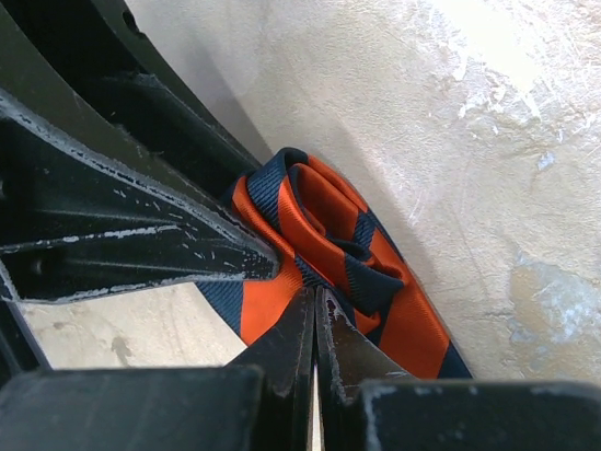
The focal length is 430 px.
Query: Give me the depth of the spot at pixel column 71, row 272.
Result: 139 mm
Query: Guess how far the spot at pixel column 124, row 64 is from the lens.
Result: 133 mm
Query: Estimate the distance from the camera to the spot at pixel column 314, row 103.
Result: 169 mm
